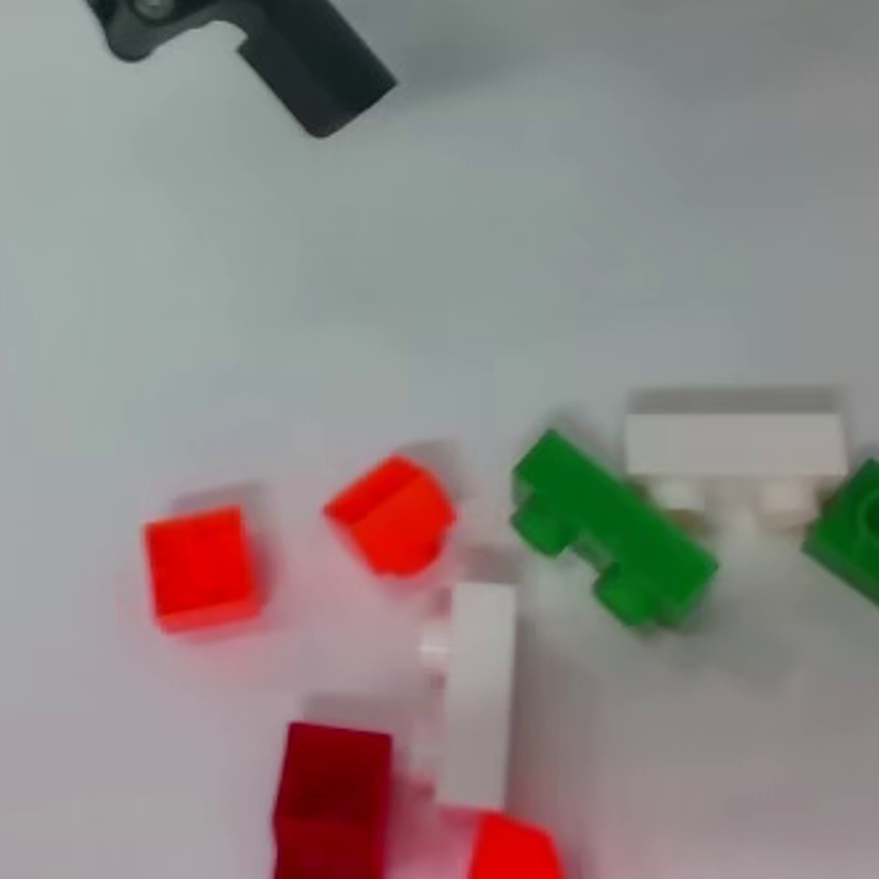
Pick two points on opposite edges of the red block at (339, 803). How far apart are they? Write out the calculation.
True size ≈ 1.5 cm
Opposite edges: (276, 800), (387, 806)
Size in pixels = √((387 - 276)² + (806 - 800)²) = 111 px
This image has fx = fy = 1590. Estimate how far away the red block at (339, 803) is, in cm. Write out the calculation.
Distance from the camera = focal length × true size / size in pixels = 1590 × 1.5 / 111 = 21.5 cm
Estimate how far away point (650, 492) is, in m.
0.24
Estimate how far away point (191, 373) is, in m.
0.27
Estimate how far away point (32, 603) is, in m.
0.25
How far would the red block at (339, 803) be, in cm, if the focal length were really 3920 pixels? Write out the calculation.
Distance from the camera = focal length × true size / size in pixels = 3920 × 1.5 / 111 = 53.0 cm
